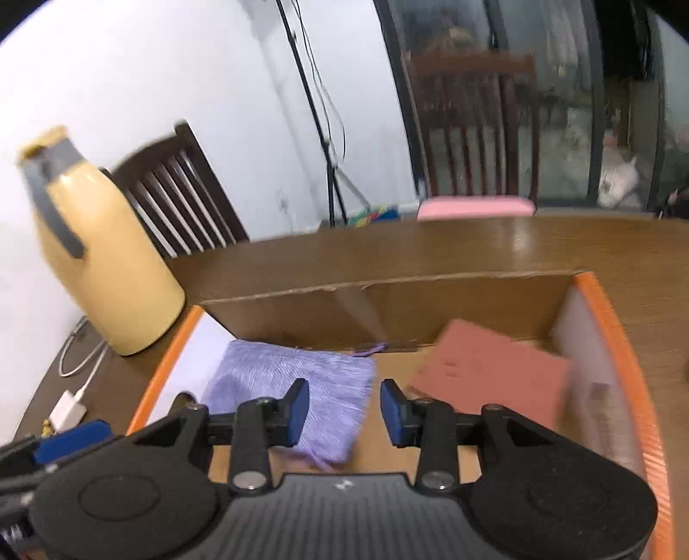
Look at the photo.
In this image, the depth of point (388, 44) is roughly 115.3 centimeters.
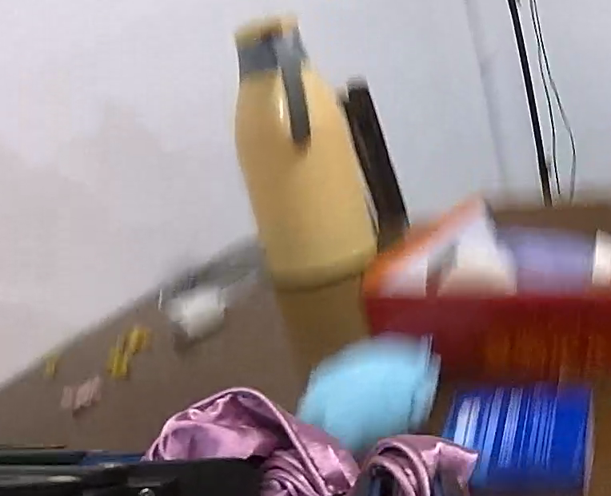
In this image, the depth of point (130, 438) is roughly 44.2 centimeters.
